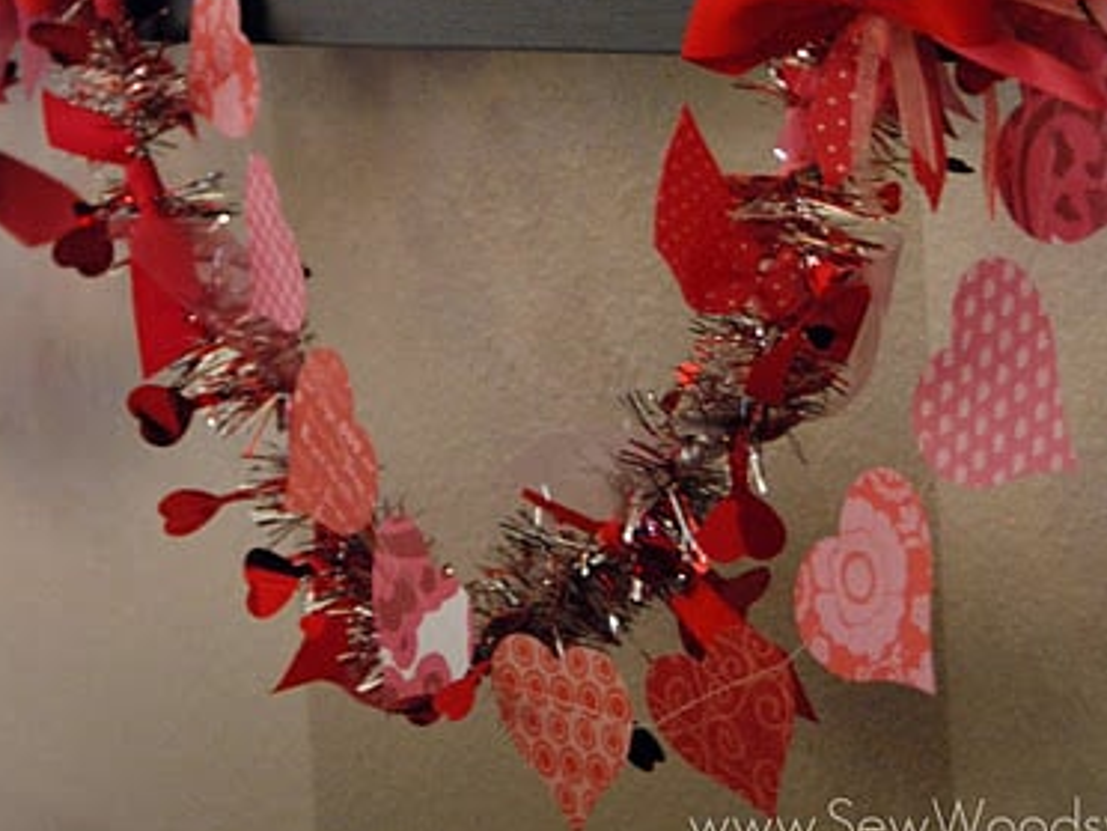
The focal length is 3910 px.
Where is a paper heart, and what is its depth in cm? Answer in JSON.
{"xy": [995, 385], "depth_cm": 126.8}
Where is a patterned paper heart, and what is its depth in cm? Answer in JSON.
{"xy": [870, 588], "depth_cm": 130.7}
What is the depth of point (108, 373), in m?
1.847
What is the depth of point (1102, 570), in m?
1.408
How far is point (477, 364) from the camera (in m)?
1.640
